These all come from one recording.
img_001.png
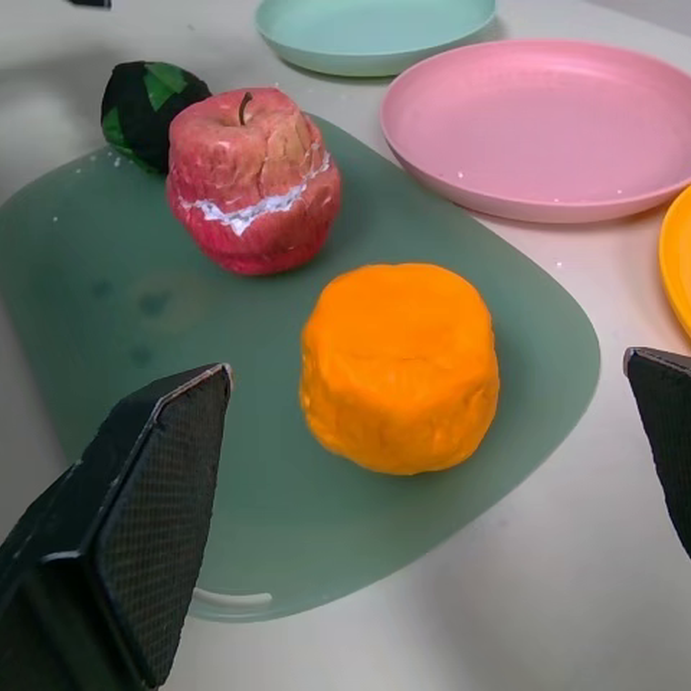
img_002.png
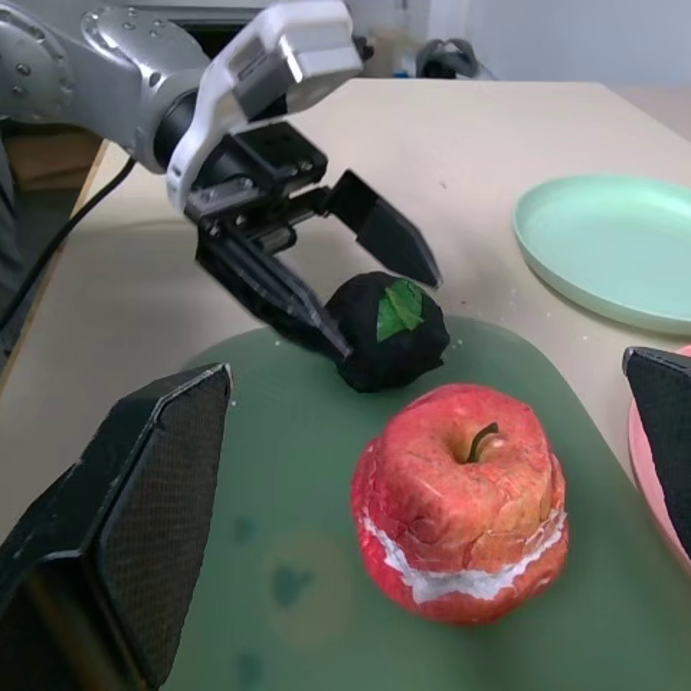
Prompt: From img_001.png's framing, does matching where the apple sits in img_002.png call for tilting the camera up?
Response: Yes

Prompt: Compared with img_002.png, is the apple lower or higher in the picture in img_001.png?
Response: Higher

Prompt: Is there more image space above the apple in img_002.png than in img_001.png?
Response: Yes

